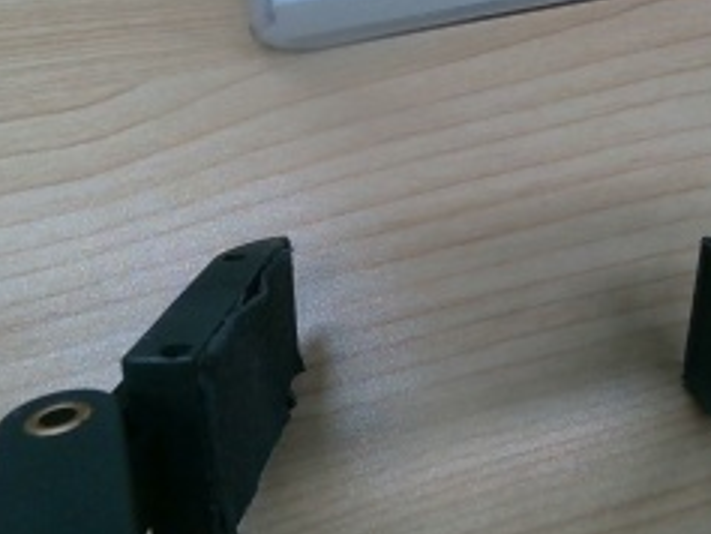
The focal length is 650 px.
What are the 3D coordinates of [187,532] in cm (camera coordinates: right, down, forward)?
(-1.7, 2.8, 7.2)

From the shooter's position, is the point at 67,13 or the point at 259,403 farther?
the point at 67,13

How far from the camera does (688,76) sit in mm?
130

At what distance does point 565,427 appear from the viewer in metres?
0.100

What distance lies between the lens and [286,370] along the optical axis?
0.328ft

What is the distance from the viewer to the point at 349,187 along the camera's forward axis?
125 mm

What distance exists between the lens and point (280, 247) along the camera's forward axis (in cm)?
9.2

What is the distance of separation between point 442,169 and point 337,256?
27 mm

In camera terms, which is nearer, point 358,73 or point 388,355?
point 388,355

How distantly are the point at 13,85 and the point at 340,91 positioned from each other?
0.231 feet

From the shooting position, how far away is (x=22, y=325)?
0.389 feet

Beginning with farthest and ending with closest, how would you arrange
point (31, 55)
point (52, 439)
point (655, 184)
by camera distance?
point (31, 55) → point (655, 184) → point (52, 439)

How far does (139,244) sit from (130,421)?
0.061 m

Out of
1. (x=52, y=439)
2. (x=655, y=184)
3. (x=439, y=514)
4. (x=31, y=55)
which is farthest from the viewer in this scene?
(x=31, y=55)

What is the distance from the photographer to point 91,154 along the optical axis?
0.135 metres

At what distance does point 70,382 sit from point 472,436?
6.6 centimetres

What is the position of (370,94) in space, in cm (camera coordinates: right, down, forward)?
(0.3, -3.6, 13.6)

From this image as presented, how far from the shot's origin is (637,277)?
0.363 ft

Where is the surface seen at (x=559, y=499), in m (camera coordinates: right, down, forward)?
(0.031, 0.035, 0.096)

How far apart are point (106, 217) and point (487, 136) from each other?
2.94 inches

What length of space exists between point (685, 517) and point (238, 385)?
68mm

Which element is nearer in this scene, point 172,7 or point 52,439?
point 52,439

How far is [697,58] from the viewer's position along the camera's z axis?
0.433ft
